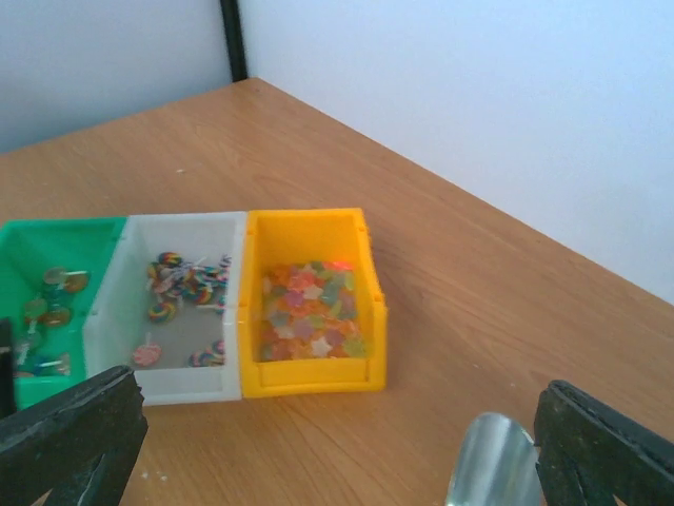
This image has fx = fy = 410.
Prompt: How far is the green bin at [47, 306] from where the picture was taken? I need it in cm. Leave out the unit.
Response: 42.1

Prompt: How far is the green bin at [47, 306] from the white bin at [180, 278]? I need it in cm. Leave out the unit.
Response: 13.6

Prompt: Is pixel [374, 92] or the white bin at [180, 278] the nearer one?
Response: white bin at [180, 278]

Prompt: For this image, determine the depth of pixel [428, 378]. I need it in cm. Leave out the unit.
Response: 38.5

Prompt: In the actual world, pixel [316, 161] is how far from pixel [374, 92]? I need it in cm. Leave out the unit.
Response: 14.1

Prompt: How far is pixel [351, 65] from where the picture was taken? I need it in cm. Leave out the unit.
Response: 64.8

